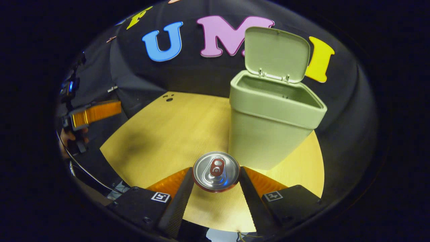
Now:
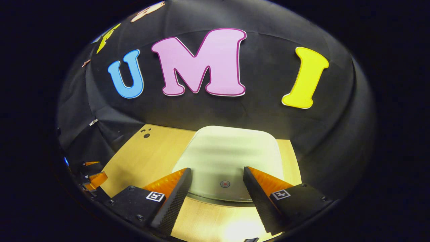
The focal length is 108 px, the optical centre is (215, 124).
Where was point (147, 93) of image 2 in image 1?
[181, 57]
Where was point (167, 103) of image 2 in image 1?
[200, 65]
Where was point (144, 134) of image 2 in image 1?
[166, 99]
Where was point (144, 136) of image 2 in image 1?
[167, 100]
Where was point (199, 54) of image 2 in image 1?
[239, 29]
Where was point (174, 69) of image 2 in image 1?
[216, 36]
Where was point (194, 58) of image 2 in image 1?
[235, 31]
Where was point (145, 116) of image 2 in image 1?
[169, 84]
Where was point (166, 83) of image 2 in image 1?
[206, 46]
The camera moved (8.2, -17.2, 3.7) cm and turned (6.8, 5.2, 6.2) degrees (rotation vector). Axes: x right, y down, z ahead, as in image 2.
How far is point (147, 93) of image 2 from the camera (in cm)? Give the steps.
In image 1: (181, 57)
Lens distortion: too large to triangulate
Estimated depth ≈ 46.0 cm
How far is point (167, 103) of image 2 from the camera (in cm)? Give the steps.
In image 1: (200, 65)
Lens distortion: too large to triangulate
Estimated depth ≈ 50.5 cm
